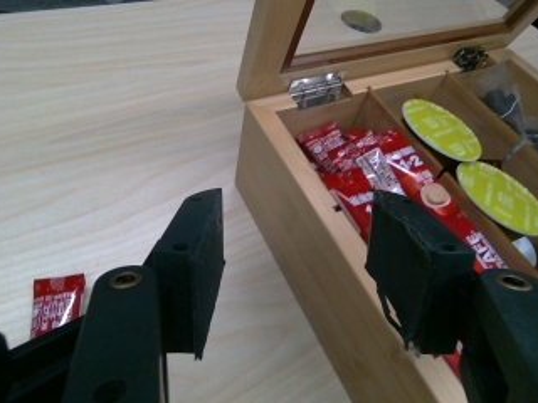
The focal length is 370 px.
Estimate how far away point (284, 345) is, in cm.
20.3
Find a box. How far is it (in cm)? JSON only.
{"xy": [367, 71], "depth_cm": 23.0}
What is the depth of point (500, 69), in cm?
26.1
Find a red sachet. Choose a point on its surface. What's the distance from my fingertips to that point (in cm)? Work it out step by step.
Where the fingertips would meet: at (298, 225), depth ≈ 11.4 cm
Red sachet: at (58, 289), depth ≈ 19.2 cm
Forward = object depth - fingertip depth = 19.2 - 11.4 = 7.8 cm
Right of the fingertips ≈ -12.1 cm
Down from the fingertips ≈ 3.9 cm
Distance = sqrt(forward^2 + right^2 + down^2) = sqrt(7.8^2 + (-12.1)^2 + 3.9^2) = 14.9 cm
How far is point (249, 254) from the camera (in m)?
0.23
